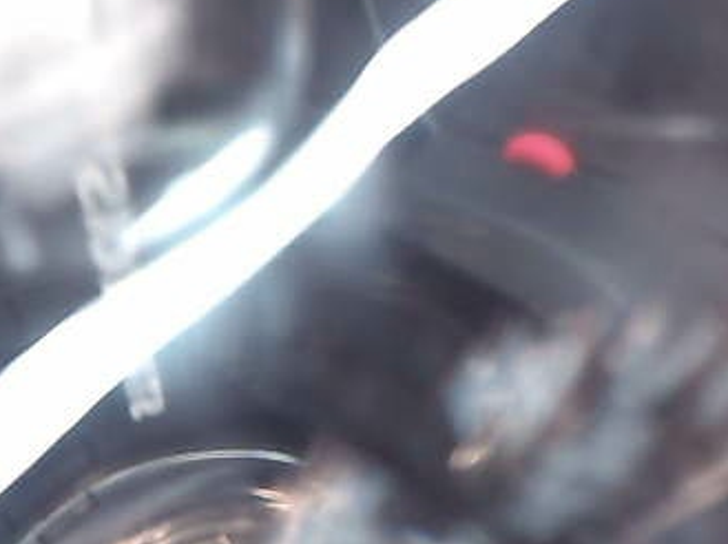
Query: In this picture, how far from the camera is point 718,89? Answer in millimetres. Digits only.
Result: 248
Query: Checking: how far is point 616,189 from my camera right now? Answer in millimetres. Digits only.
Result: 205
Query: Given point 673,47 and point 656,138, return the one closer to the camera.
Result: point 656,138
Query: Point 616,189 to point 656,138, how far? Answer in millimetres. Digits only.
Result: 21
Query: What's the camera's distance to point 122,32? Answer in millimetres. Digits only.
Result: 243
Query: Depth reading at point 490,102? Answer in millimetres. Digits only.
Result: 230
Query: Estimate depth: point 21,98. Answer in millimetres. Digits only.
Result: 230
